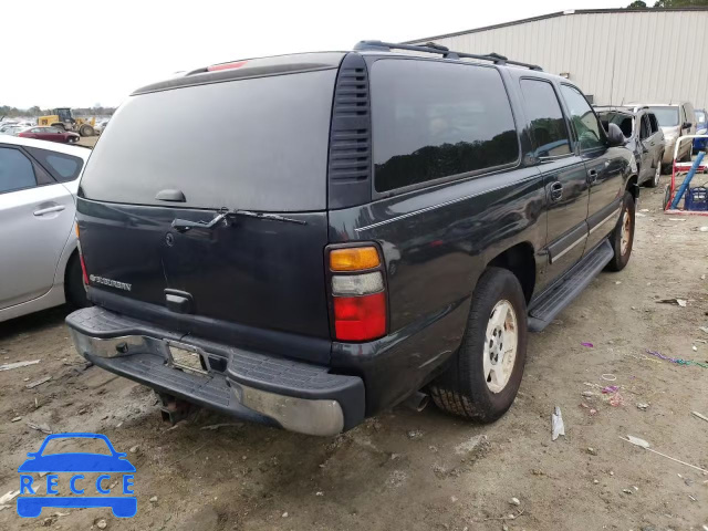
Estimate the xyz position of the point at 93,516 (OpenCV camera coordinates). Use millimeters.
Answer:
(-1187, 1142, 2418)

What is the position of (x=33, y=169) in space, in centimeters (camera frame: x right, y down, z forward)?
(-267, -80, 443)

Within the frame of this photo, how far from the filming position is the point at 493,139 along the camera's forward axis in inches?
115

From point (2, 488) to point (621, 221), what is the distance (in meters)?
5.38

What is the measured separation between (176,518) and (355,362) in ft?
3.81

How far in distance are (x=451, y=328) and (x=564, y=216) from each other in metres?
1.65

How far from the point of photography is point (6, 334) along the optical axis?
455 centimetres

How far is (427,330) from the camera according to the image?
2268 millimetres

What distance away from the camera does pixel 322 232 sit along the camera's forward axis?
6.40 feet

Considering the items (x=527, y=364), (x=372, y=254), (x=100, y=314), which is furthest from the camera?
(x=527, y=364)

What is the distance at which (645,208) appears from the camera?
9.09 meters

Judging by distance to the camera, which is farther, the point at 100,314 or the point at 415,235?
the point at 100,314

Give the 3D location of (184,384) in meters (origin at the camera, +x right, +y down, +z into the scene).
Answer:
(-0.76, 0.53, 2.39)

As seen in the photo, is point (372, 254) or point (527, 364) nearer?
point (372, 254)

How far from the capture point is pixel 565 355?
12.6ft

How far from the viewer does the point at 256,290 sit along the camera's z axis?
2152mm

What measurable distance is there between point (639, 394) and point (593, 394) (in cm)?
28

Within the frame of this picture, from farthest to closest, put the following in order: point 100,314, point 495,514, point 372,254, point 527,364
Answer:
1. point 527,364
2. point 100,314
3. point 495,514
4. point 372,254

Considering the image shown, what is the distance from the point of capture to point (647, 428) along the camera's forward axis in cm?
293

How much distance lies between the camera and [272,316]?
2.15 meters

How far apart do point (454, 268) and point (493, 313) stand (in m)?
0.61

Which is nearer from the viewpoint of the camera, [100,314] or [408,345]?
[408,345]

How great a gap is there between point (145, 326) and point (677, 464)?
2715 millimetres
